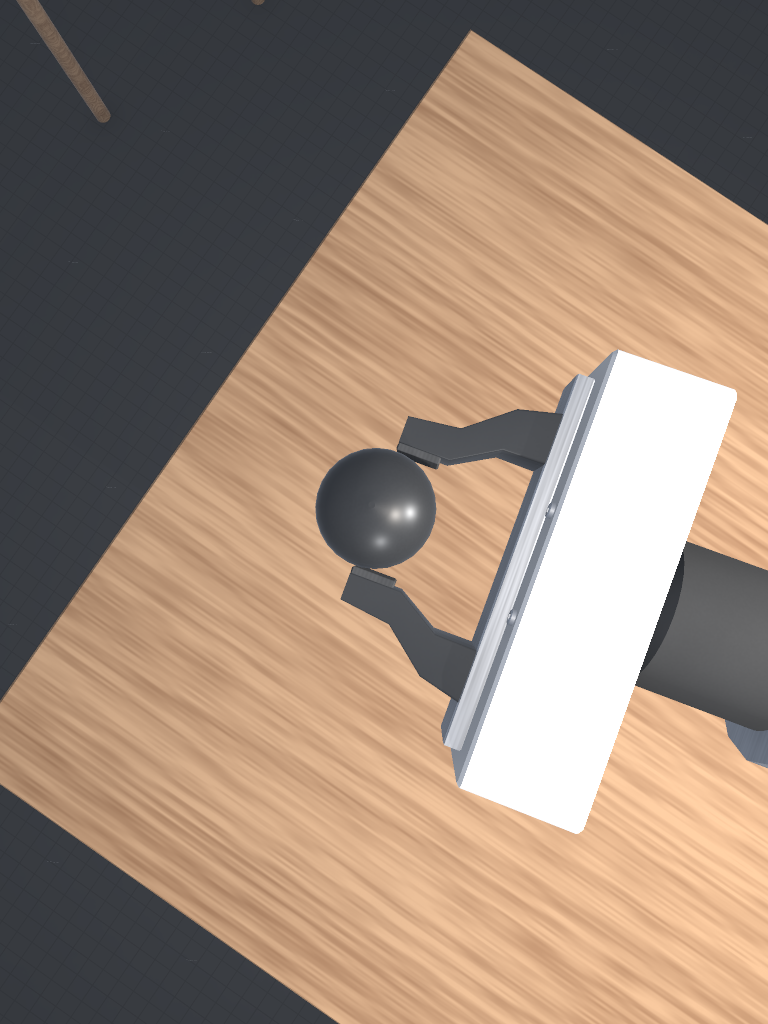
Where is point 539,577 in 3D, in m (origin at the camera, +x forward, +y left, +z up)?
(0.190, -0.045, -0.019)

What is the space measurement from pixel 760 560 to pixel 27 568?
120.4cm

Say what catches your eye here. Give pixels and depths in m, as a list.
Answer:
- ball (375,508): 0.198 m

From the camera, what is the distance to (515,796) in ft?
0.616

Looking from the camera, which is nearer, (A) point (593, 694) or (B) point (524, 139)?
(A) point (593, 694)

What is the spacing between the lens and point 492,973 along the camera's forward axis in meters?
0.494

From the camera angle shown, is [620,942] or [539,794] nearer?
[539,794]

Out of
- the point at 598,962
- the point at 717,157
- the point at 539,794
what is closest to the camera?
the point at 539,794

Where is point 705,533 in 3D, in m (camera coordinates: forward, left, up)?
(0.509, -0.248, -0.017)

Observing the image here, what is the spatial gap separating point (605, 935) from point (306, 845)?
235mm

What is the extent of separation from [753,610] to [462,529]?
324 mm

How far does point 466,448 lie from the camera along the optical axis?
0.209 meters

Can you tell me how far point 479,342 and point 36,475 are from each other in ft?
3.384

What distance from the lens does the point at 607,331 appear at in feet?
1.692

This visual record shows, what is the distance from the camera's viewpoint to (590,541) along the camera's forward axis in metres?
0.190

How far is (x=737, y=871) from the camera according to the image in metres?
0.497

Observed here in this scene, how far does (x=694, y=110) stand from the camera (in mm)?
1274

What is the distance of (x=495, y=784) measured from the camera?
7.41 inches
